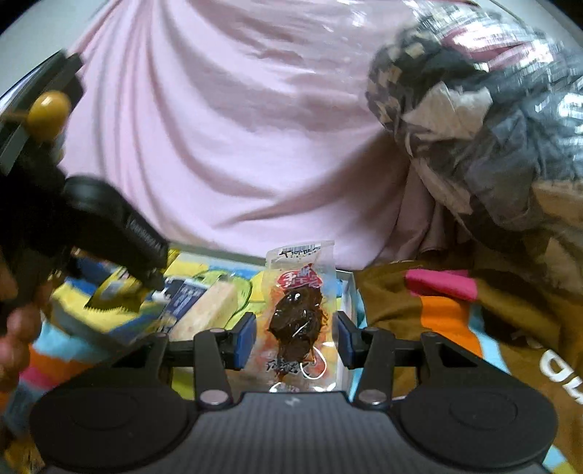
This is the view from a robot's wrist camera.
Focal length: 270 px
Which of the two, pixel (298, 86) or pixel (125, 371), is further from the camera?
(a) pixel (125, 371)
(b) pixel (298, 86)

b

Pixel (493, 346) is how far from the camera?
(a) 12 cm
(b) 23 cm

b

How far does pixel (132, 357) lie from the point of view of this shot?
(a) 7 cm
(b) 4 cm
(c) 2 cm
(d) 14 cm

a

